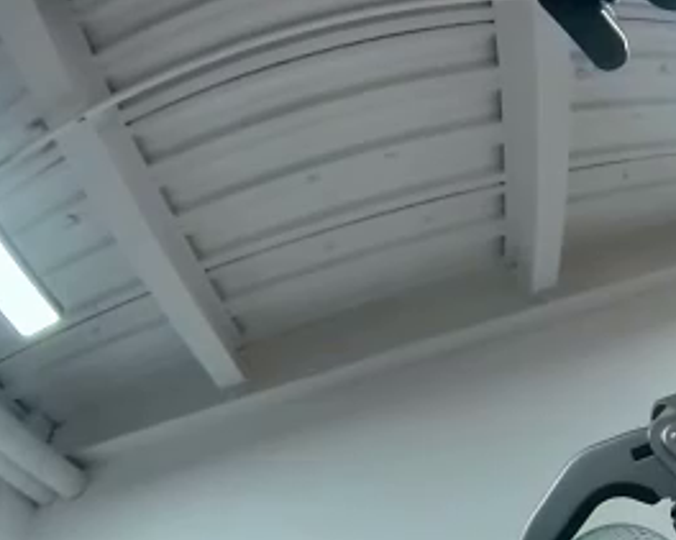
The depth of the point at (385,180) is 1778 mm.
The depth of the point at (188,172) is 1643 mm.
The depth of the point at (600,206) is 1954 mm.
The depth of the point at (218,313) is 1869 mm.
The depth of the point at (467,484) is 1242 mm.
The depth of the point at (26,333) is 1198 mm.
